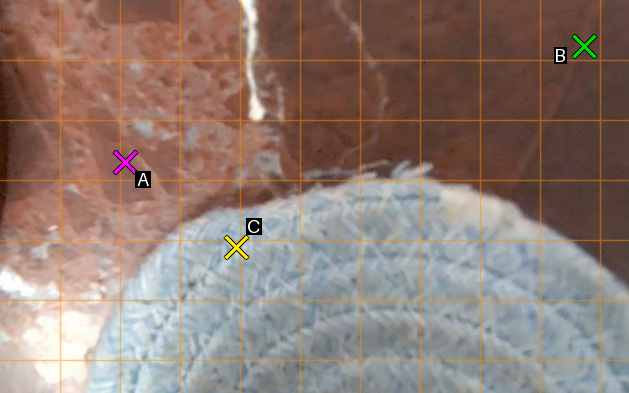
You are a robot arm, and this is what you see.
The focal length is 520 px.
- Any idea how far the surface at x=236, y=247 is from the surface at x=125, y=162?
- 24 mm
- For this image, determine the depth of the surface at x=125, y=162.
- Somewhere near 90 mm.
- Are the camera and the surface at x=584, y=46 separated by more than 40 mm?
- yes
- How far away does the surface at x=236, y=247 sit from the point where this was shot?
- The depth is 89 mm.
